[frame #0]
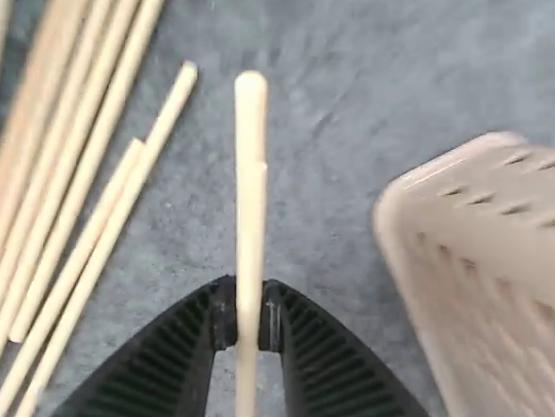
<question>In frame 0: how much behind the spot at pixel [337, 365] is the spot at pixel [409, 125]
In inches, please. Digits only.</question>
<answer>3.7</answer>
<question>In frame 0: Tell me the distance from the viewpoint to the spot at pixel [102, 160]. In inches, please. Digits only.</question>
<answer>6.8</answer>
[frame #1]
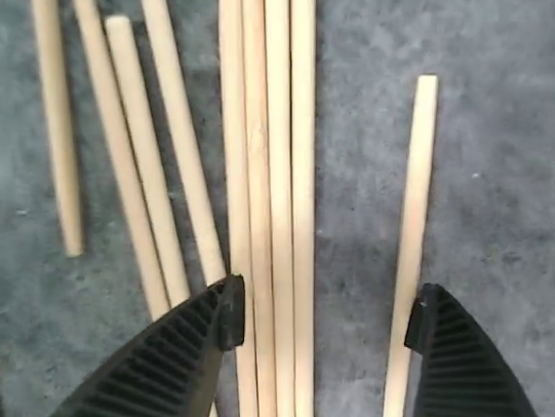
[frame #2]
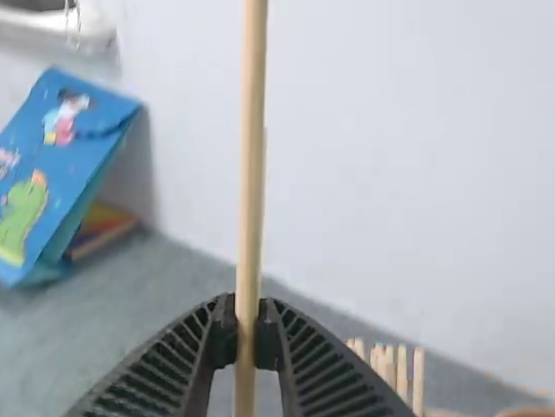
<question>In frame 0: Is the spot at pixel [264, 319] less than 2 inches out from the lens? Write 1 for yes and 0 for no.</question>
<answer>0</answer>
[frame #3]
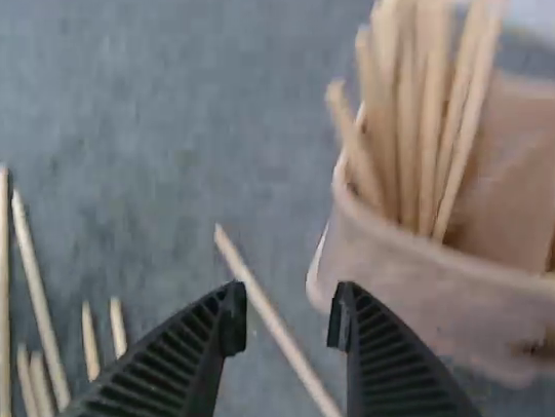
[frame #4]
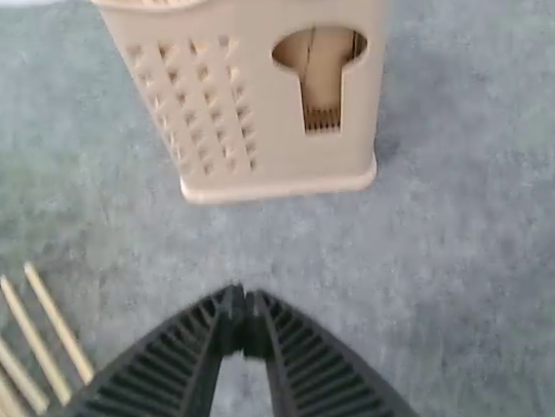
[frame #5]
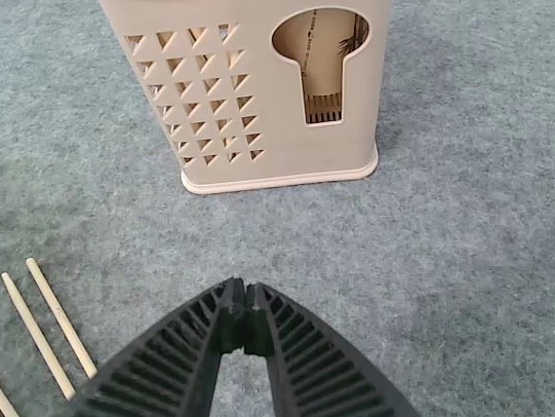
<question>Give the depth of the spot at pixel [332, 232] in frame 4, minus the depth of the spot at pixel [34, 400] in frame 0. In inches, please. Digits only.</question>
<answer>4.8</answer>
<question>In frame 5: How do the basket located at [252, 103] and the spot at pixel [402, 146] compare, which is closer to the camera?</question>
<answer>basket located at [252, 103]</answer>
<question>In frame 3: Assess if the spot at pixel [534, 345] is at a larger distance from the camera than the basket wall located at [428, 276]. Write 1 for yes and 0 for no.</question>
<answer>1</answer>
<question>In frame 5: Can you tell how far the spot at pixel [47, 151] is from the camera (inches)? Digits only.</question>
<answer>15.2</answer>
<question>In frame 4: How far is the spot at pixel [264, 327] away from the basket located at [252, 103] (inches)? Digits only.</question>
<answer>7.0</answer>
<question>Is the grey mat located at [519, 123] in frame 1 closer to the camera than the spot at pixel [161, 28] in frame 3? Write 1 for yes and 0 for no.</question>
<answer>1</answer>
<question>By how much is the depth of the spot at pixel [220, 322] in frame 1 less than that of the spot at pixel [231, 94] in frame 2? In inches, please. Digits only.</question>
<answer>16.1</answer>
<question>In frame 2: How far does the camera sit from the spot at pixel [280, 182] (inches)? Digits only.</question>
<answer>21.5</answer>
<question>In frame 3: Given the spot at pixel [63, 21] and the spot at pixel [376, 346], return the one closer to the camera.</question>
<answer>spot at pixel [376, 346]</answer>
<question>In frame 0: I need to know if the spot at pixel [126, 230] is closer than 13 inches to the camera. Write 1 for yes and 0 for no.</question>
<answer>1</answer>
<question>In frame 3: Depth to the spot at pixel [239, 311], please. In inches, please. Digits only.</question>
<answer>4.7</answer>
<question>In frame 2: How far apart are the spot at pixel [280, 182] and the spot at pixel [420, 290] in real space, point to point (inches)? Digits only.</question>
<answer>7.9</answer>
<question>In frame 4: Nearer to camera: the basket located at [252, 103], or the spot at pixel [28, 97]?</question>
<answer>basket located at [252, 103]</answer>
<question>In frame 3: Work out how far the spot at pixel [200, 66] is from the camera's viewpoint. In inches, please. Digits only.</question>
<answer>14.0</answer>
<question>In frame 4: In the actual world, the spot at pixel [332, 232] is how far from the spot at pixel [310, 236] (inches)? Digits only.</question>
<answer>0.6</answer>
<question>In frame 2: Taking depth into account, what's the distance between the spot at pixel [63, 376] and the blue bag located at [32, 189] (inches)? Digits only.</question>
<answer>9.0</answer>
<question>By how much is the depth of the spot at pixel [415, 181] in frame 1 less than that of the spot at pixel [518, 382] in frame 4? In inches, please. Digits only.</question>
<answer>4.8</answer>
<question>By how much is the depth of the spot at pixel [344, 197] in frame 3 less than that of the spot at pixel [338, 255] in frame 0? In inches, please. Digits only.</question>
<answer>2.2</answer>
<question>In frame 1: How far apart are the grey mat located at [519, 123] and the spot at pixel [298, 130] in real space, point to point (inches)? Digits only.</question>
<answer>2.2</answer>
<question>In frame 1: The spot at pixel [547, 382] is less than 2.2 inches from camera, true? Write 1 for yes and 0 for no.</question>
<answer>0</answer>
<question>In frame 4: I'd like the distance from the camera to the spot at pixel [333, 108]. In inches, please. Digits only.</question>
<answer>11.0</answer>
